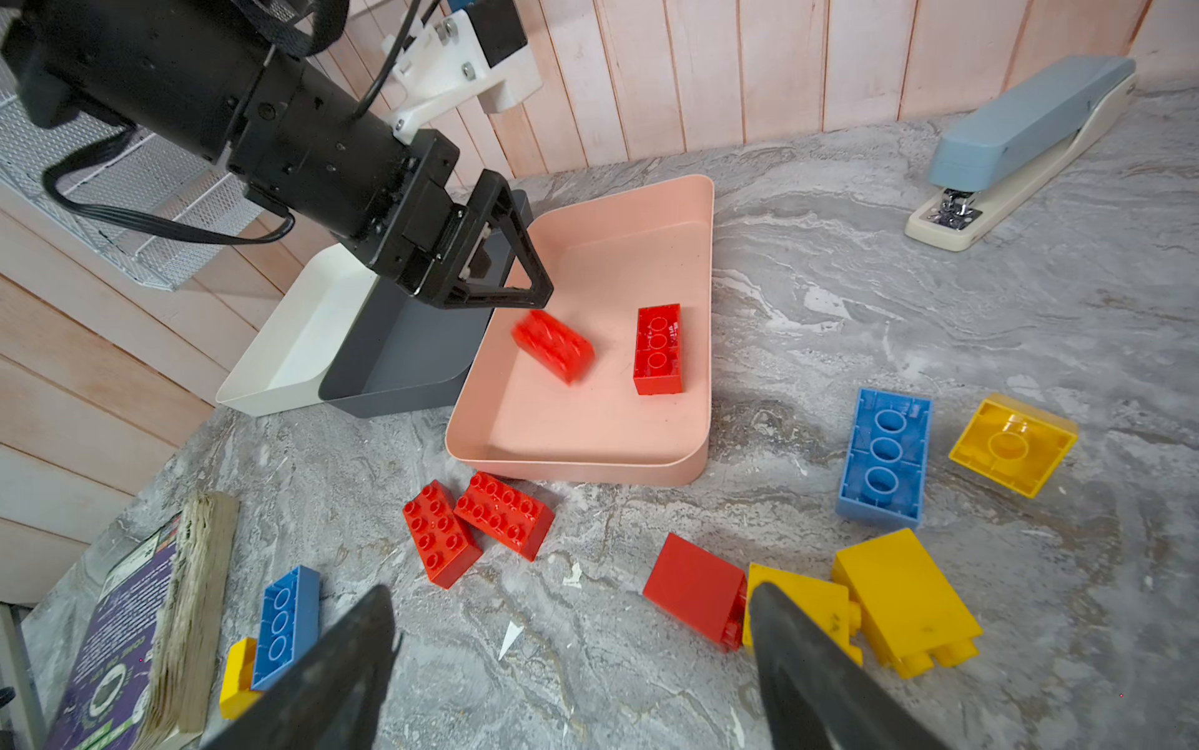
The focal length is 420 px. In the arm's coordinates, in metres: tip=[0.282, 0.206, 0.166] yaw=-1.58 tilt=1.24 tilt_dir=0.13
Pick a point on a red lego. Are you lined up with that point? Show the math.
Red lego: pixel (694, 588)
Where the gripper would land if it went straight down: (690, 697)
Gap right in the picture ≈ 0.015 m
Gap up in the picture ≈ 0.034 m
Picture right, in the arm's axes = (cos(yaw), sin(yaw)) = (cos(-1.58), sin(-1.58)) = (-0.009, -1.000)
Picture up, in the arm's axes = (-sin(yaw), cos(yaw)) = (1.000, -0.009)
Move = gap right × picture right + gap up × picture up = 0.015 × (-0.009, -1.000) + 0.034 × (1.000, -0.009) = (0.034, -0.015) m
New position = tip + move = (0.282, 0.206) + (0.034, -0.015) = (0.316, 0.191) m
Distance to move = √(0.034² + (-0.015)²) = 0.037 m
Lined up (within 0.02 m)? 0.037 ≥ 0.02, so no
